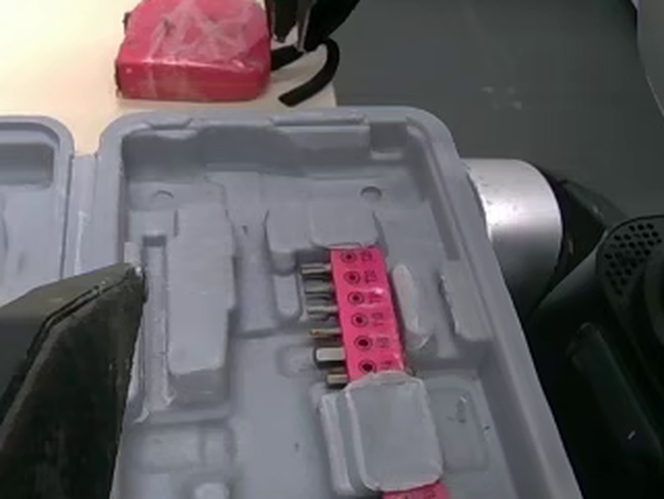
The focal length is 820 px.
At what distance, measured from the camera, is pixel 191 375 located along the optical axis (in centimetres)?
21.8

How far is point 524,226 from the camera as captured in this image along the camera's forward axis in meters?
0.348

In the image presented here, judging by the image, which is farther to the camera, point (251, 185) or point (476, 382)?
point (251, 185)

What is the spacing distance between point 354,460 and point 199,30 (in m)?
0.185

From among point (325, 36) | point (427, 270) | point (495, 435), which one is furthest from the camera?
point (325, 36)

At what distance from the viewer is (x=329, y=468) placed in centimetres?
21.0

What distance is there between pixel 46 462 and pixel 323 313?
0.557ft

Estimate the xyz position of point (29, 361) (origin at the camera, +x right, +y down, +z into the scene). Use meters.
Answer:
(-0.025, 0.009, 0.070)

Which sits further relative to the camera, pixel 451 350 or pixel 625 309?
pixel 625 309

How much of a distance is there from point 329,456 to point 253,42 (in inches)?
6.72

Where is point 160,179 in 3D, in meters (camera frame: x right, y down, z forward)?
(-0.057, -0.023, 0.271)

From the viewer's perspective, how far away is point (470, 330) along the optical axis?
23.4 cm

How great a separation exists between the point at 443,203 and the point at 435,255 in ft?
0.061

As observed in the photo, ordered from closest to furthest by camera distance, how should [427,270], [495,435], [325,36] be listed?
1. [495,435]
2. [427,270]
3. [325,36]

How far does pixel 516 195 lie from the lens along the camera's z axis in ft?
1.162

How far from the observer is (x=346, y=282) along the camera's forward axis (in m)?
0.240

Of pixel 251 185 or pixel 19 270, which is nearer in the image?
pixel 19 270

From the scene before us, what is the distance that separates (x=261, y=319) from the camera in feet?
0.786

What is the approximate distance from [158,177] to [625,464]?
17.3cm

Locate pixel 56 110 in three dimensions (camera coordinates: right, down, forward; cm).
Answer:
(-10.1, -5.1, 30.2)

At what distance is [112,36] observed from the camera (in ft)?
1.111

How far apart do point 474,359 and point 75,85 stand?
0.611 feet

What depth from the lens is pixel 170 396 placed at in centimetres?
22.0
